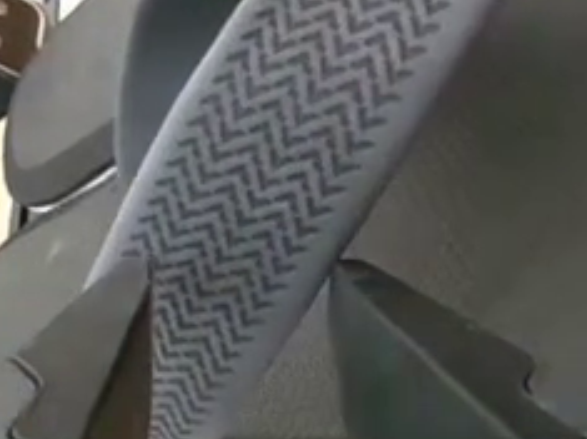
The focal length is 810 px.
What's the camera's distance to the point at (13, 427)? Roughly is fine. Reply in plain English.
Estimated at 6 cm.
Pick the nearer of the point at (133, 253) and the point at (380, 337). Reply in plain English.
It's the point at (380, 337).
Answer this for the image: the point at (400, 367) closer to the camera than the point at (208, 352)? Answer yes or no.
yes
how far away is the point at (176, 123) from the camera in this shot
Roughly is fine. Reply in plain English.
Roughly 10 cm from the viewpoint.
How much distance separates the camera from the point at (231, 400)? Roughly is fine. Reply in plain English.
About 12 cm from the camera.
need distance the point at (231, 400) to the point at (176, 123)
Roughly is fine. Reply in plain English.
Approximately 4 cm.
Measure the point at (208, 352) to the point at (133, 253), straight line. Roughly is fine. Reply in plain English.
2 cm
